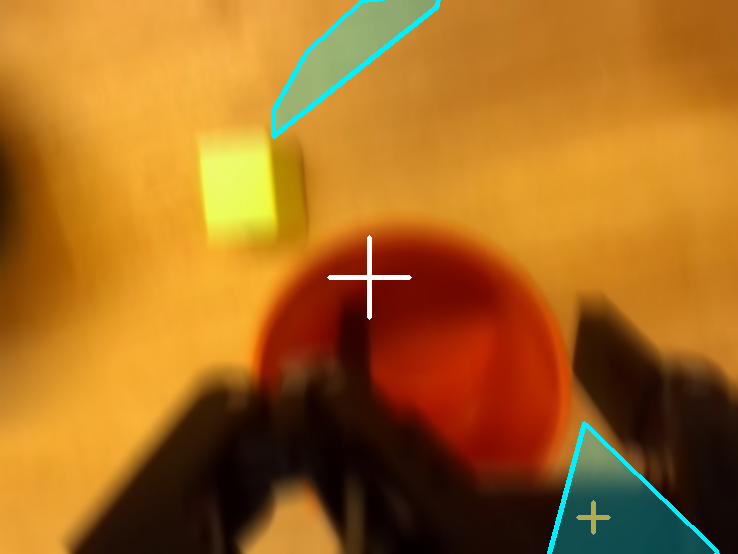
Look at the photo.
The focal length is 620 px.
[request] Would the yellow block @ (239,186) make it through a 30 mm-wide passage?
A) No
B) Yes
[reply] A) No
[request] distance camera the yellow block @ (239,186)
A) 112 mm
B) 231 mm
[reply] B) 231 mm
